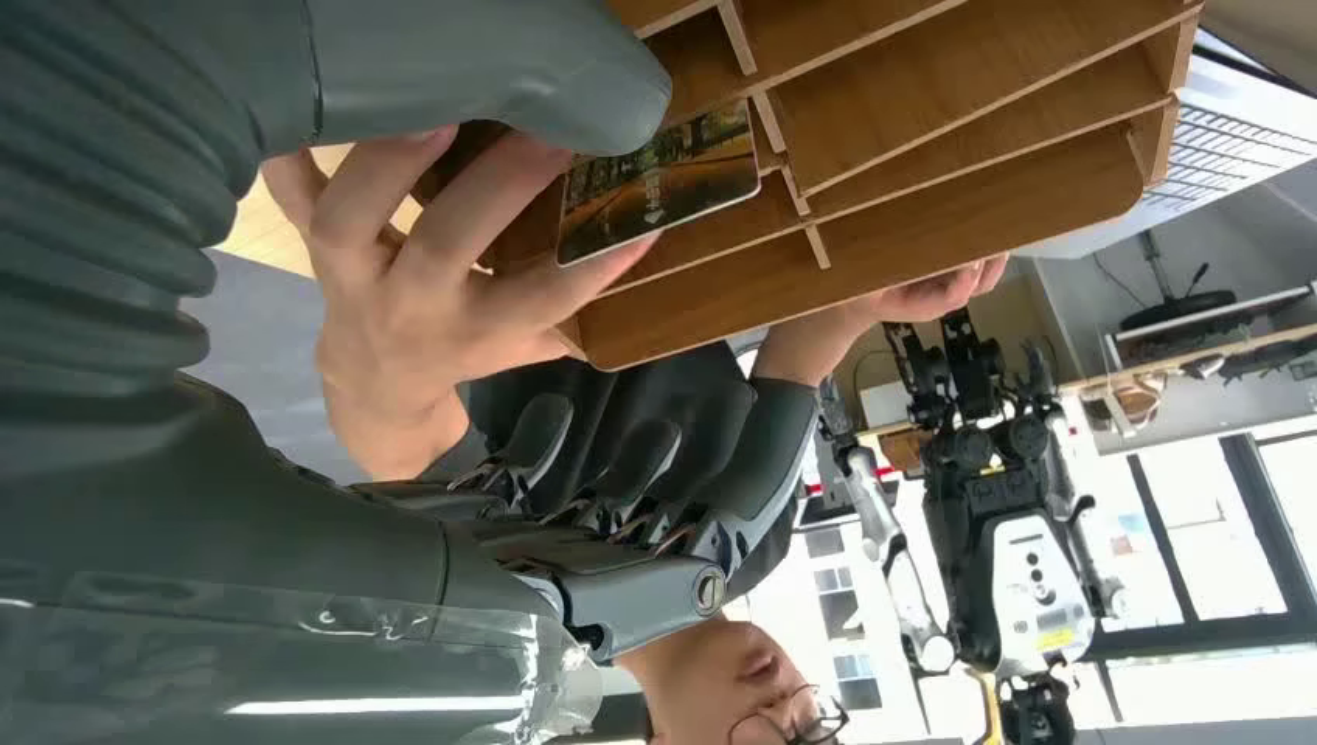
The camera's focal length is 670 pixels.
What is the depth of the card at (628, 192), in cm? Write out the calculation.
Actual span ≈ 5.3 cm
Endpoints: (559, 218), (754, 145)
Span in pixels = √((754 - 559)² + (218 - 145)²) = 208 px
Distance = focal length · actual span / span in pixels = 670 · 5.3 / 208 = 17.1 cm
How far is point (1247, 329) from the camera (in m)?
2.216
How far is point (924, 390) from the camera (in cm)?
199.1
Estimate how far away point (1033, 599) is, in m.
1.750
